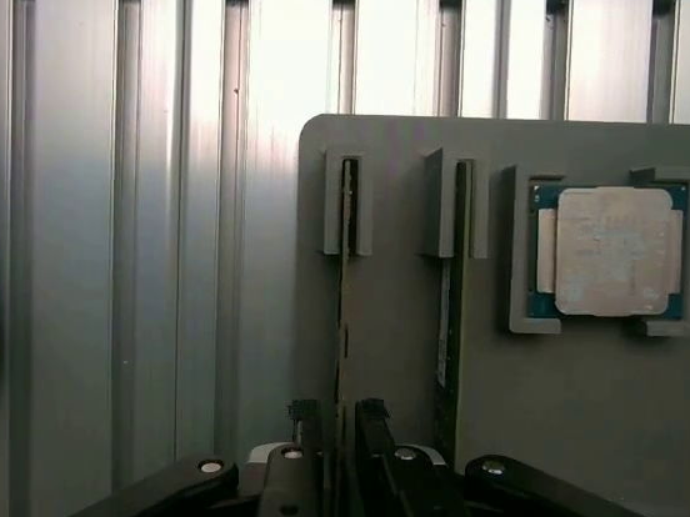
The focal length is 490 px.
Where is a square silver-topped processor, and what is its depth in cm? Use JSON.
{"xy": [613, 230], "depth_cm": 16.3}
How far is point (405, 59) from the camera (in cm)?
18.3
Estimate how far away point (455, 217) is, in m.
0.16
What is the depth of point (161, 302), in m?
0.19
